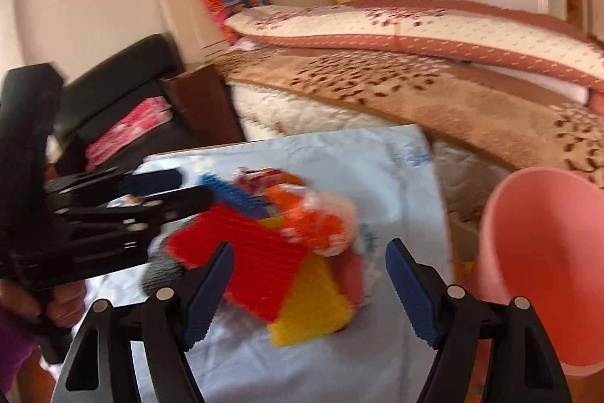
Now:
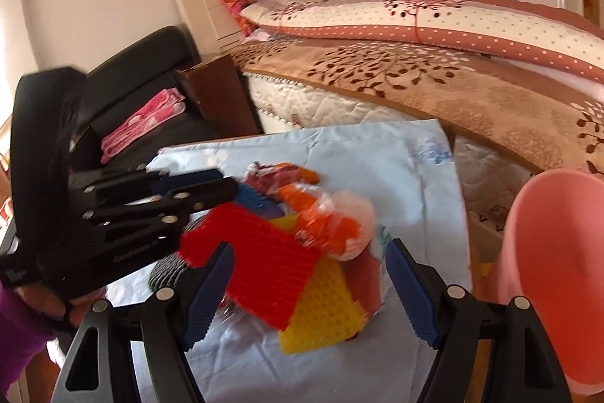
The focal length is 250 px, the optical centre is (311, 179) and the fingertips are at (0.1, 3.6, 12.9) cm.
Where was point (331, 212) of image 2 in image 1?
[316, 209]
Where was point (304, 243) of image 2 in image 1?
[291, 240]
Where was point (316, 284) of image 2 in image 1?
[303, 279]
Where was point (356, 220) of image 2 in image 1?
[339, 218]
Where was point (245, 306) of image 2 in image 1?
[238, 302]
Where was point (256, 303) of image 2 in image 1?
[247, 298]
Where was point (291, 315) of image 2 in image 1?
[280, 308]
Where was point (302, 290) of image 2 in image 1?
[290, 284]
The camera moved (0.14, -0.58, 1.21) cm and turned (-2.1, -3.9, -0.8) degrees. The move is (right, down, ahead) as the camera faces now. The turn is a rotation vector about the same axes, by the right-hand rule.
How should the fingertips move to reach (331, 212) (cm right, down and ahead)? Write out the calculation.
Match in image 1: (316, 209)
Lens distortion: small
Without the rotation = (316, 209) rotated by (2.1, 3.9, 0.8) degrees = (333, 200)
Disparity in y = 200 - 212 = -12 px
Pixels from centre = 200 - 179 = 21 px
Depth = (focal length * move down - pixels from centre * move ahead) / disparity = (250 * (-0.58) - 21 * 1.21) / (-12) = (-145 - 25.41) / (-12) = -170.41 / (-12) = 14.2 cm
Right of the camera = (x - centre x) * depth / focal length = (331 - 311) * 14.2 / 250 = 1.1 cm
Down from the camera = (y - centre y) * depth / focal length = (212 - 179) * 14.2 / 250 = 1.9 cm
From the fingertips = (right, down, depth) - fingertips = (1.1, 1.9, 14.2) - (0.1, 3.6, 12.9) = (1.0, -1.7, 1.3) cm
Between the fingers? no
